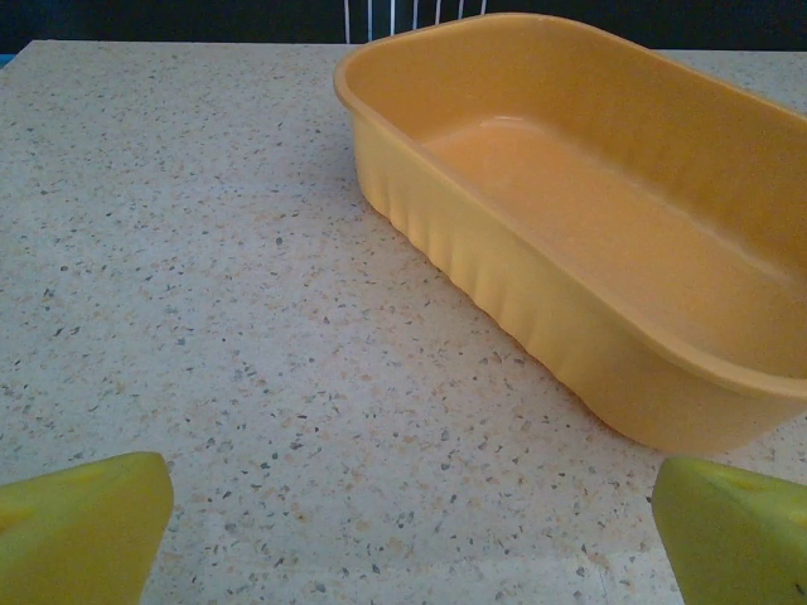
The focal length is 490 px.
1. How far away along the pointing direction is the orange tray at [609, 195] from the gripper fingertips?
20 cm.
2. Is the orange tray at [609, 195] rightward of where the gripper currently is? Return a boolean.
True
